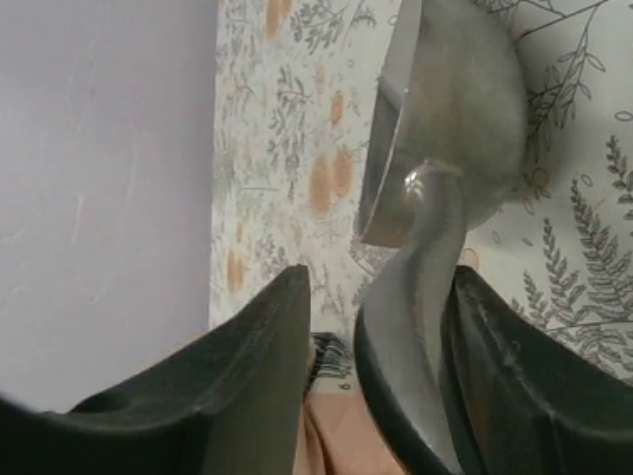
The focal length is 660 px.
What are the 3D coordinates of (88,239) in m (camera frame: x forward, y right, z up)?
(0.790, -0.260, -0.001)

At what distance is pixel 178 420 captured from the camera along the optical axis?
67 millimetres

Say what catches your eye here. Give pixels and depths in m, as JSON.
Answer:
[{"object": "scoop", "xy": [439, 106], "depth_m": 0.181}]

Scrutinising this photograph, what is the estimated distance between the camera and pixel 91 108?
0.77 m

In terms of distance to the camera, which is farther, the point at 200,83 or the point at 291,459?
the point at 200,83

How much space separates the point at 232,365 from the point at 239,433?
0.042 feet

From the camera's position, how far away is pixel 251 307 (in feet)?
0.39

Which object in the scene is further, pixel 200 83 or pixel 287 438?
pixel 200 83

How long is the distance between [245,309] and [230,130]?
57.5cm

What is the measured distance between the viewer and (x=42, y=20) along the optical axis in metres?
0.74

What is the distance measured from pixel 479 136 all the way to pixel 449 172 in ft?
0.04

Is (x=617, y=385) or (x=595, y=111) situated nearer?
(x=617, y=385)

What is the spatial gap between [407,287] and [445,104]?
73 millimetres

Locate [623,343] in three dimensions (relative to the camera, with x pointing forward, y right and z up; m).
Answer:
(0.175, 0.085, -0.029)

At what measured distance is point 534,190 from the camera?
8.28 inches

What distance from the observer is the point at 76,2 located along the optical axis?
743 millimetres

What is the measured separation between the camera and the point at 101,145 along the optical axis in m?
0.78

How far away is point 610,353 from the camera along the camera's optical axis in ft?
0.59
